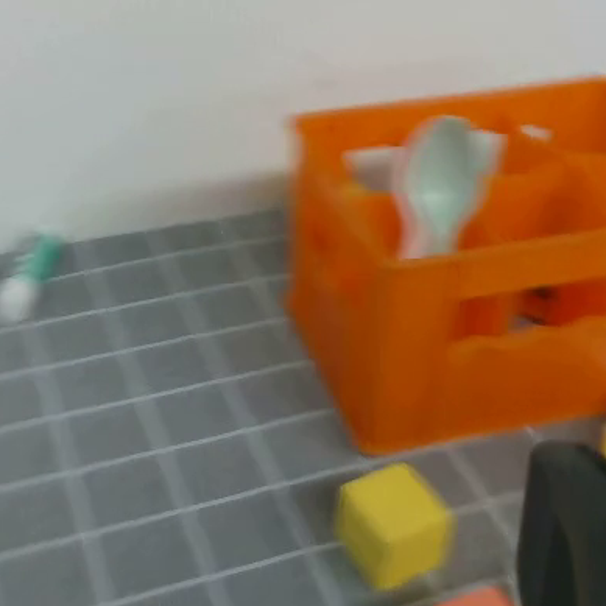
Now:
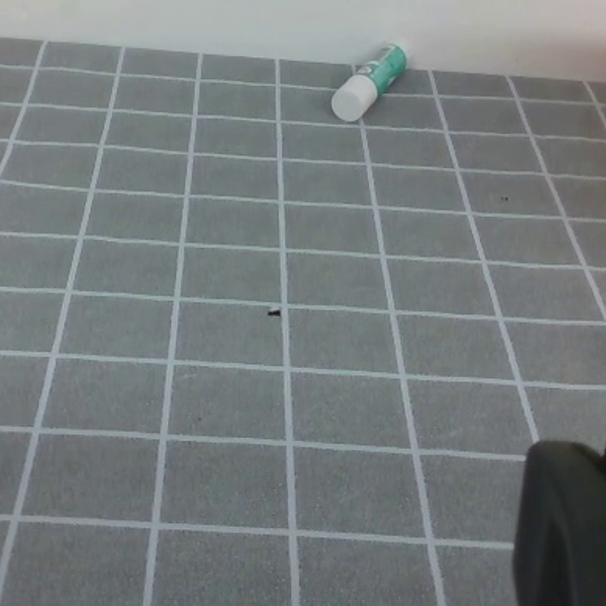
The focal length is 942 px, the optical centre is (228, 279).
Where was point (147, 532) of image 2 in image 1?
out of view
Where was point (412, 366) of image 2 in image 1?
[112, 591]
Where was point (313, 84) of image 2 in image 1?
out of view
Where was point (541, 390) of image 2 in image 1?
[228, 579]
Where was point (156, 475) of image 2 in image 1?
out of view
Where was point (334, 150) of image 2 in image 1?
[4, 360]
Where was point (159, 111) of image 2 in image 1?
out of view
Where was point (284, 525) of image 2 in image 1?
out of view
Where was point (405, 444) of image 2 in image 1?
out of view
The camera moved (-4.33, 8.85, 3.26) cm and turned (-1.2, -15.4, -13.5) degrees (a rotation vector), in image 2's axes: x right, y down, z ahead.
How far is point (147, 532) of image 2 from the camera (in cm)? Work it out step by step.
In image 1: out of view, so can't triangulate
Estimated depth ≈ 31.2 cm
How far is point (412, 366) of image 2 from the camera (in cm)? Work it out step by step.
In image 1: (112, 591)
Lens distortion: small
Corrected for the turn = (112, 591) rotated by (1.2, 15.4, 13.5) degrees = (297, 562)
Disparity in y = 562 - 366 = 196 px
Pixels from centre = 562 - 279 = 283 px
Depth = (focal length × move down - pixels from centre × move ahead) / disparity = (942 × 8.85 - 283 × 3.26) / 196 = (8336.7 - 922.58) / 196 = 7414.12 / 196 = 37.8 cm
